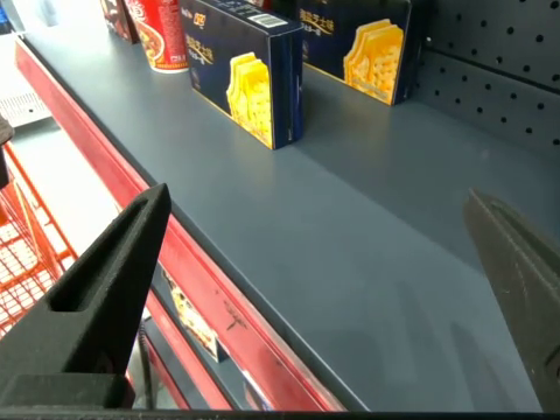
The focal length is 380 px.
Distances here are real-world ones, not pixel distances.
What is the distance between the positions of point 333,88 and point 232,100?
5.21 inches

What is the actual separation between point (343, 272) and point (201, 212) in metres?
0.125

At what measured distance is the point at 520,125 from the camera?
36.8 cm

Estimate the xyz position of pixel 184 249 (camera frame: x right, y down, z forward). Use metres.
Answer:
(-0.075, 0.030, 0.307)

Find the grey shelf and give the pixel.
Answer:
(387, 233)

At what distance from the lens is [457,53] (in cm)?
38.4

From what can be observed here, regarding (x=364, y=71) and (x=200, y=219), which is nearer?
(x=200, y=219)

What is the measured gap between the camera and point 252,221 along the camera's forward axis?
307 mm

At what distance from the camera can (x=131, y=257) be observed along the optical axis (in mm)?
94

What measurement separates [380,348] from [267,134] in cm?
22.3

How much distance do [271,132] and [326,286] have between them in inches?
6.62

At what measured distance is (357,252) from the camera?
28.0 centimetres

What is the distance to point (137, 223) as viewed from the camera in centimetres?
10.2

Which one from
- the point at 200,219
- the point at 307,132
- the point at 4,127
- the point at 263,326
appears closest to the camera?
the point at 263,326

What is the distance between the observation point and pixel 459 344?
22.7 centimetres

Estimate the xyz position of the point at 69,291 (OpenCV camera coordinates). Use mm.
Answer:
(-45, 17, 83)

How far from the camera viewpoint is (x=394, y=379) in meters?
0.215

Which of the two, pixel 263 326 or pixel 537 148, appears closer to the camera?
pixel 263 326
